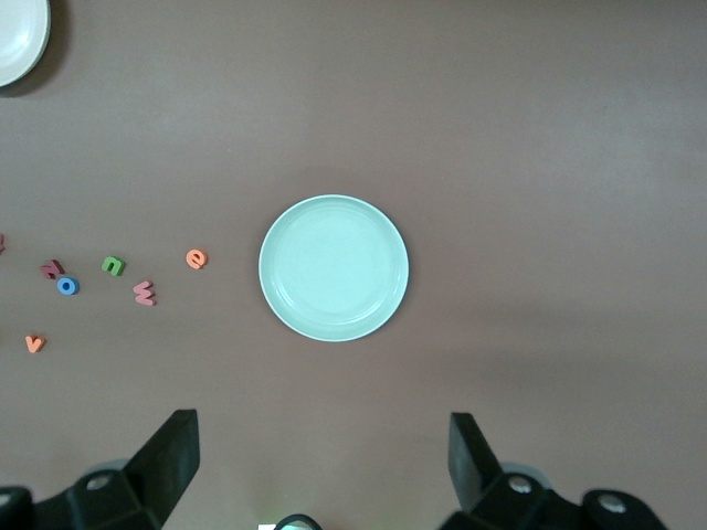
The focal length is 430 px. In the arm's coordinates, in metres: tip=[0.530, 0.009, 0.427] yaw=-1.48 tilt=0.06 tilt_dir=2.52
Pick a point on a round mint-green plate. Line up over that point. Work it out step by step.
Round mint-green plate: pixel (333, 271)
Going straight down, the gripper lands at: (357, 260)
Offset right in the image ≈ -0.034 m
Offset up in the image ≈ -0.015 m
Image right, in the arm's axes = (cos(yaw), sin(yaw)) = (cos(-1.48), sin(-1.48)) = (0.091, -0.996)
Image up, in the arm's axes = (-sin(yaw), cos(yaw)) = (0.996, 0.091)
Move = offset right × image right + offset up × image up = -0.034 × (0.091, -0.996) + (-0.015) × (0.996, 0.091) = (-0.018, 0.032) m
Target = tip + move = (0.530, 0.009) + (-0.018, 0.032) = (0.512, 0.041) m
Distance to move = √((-0.018)² + 0.032²) = 0.037 m
Lined up before moving (within 0.02 m)? 0.037 ≥ 0.02, so no
